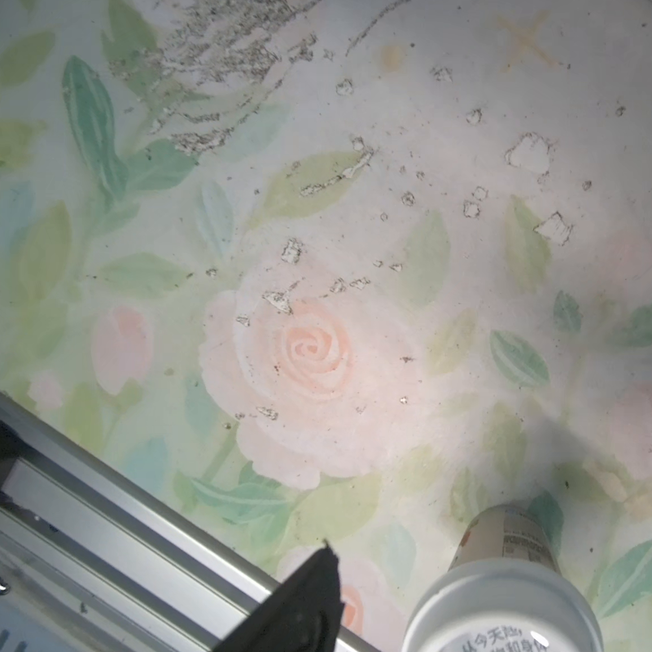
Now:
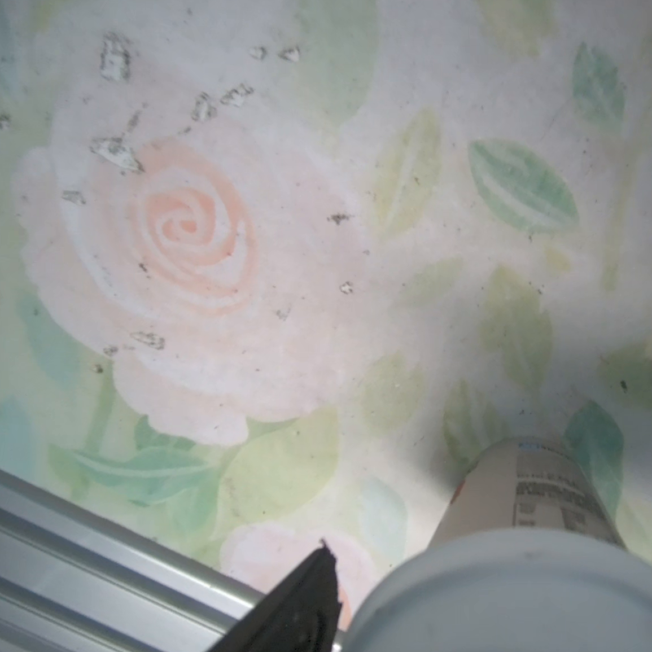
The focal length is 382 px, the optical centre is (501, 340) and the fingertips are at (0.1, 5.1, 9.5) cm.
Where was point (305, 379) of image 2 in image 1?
[365, 452]
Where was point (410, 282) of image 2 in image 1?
[443, 402]
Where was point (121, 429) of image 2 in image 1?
[232, 468]
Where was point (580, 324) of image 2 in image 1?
[544, 443]
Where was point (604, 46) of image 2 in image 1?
[572, 293]
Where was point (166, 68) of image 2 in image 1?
[321, 261]
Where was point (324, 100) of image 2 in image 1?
[411, 294]
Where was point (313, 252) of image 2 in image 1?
[387, 376]
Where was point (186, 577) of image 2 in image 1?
[248, 579]
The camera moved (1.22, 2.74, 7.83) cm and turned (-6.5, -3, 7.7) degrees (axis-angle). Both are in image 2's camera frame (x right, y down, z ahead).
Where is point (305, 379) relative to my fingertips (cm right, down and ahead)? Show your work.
Match in image 1: (365, 452)
Lens distortion: small
Without the rotation = (365, 452) rotated by (6.5, 3, -7.7) degrees = (403, 420)
Parallax in x = 403 - 305 = 98 px
Pixels from centre = 403 - 501 = -98 px
Depth = (focal length * move right - pixels from centre * move ahead) / parallax = (382 * 1.22 - (-98) * 7.83) / 98 = (466.04 - (-767.34)) / 98 = 1233.38 / 98 = 12.6 cm
Right of the camera = (x - centre x) * depth / focal length = (305 - 501) * 12.6 / 382 = -6.5 cm
Down from the camera = (y - centre y) * depth / focal length = (379 - 340) * 12.6 / 382 = 1.3 cm
From the fingertips = (right, down, depth) - fingertips = (-6.5, 1.3, 12.6) - (0.1, 5.1, 9.5) = (-6.6, -3.8, 3.1) cm
Between the fingers? no
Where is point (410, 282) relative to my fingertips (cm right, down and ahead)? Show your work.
Match in image 1: (443, 402)
Lens distortion: small, but non-square pixels can throw off triangulation
Depth ~ 12.0 cm
Right of the camera = (x - centre x) * depth / focal length = (410 - 501) * 12.0 / 382 = -2.9 cm
Down from the camera = (y - centre y) * depth / focal length = (282 - 340) * 12.0 / 382 = -1.8 cm
From the fingertips = (right, down, depth) - fingertips = (-2.9, -1.8, 12.0) - (0.1, 5.1, 9.5) = (-3.0, -6.9, 2.5) cm
Between the fingers? no
